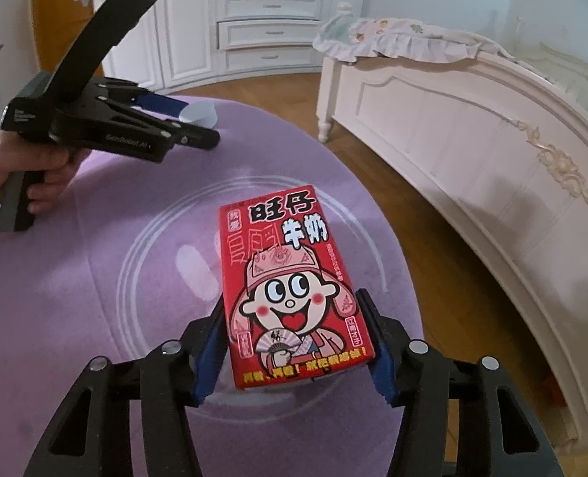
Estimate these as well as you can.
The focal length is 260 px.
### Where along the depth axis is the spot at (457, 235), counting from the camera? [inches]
approx. 36.1 in

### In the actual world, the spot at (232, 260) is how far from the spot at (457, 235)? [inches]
approx. 42.0 in

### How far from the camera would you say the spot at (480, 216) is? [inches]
approx. 25.2 in

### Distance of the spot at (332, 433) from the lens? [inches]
approx. 3.4 in

